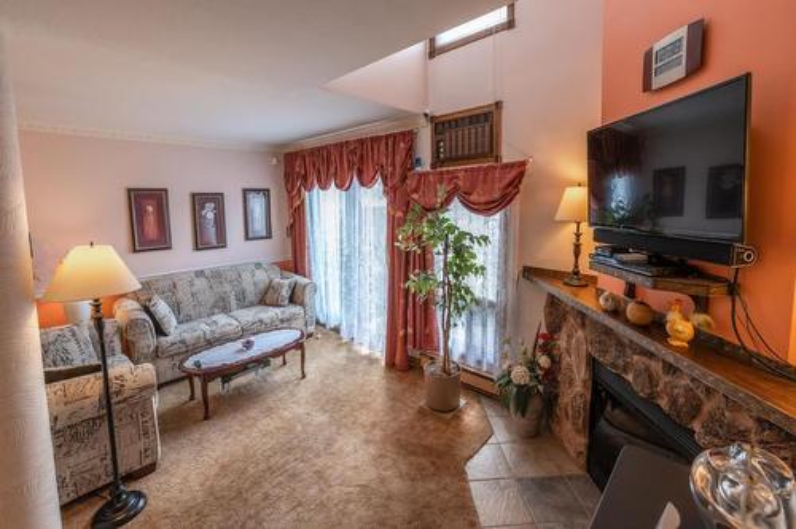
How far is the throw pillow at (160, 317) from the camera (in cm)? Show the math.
Edge pixels: (152, 296), (174, 332)
Physical size ≈ 39.9 cm
Apparent size = √((174 − 152)² + (332 − 296)²) = 42 px
Focal length ≈ 370 px
Distance from the camera = focal length × physical size / apparent size = 370 × 39.9 / 42 = 351.5 cm
